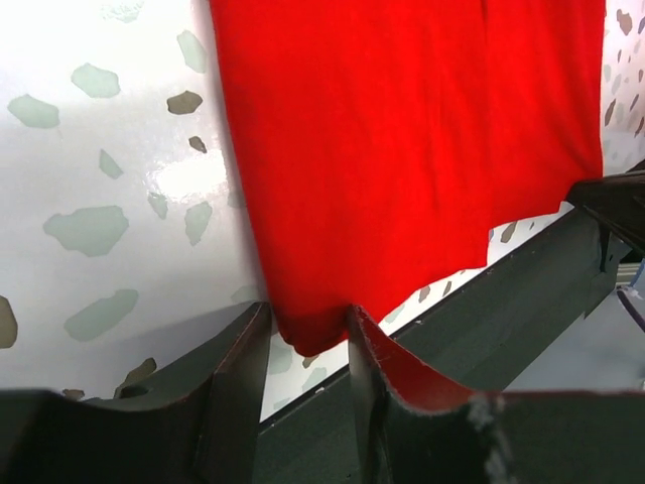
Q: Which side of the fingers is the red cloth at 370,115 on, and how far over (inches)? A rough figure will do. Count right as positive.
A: 1
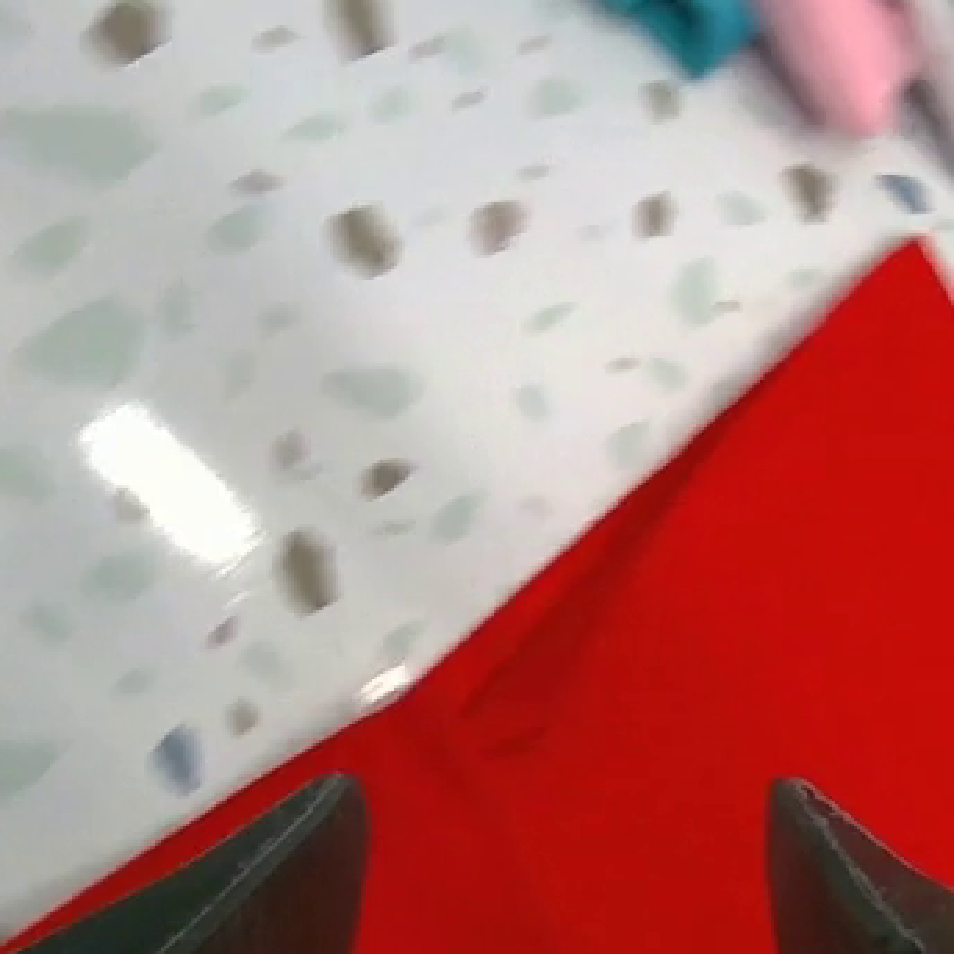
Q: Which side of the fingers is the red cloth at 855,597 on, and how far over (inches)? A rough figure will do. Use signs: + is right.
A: 3
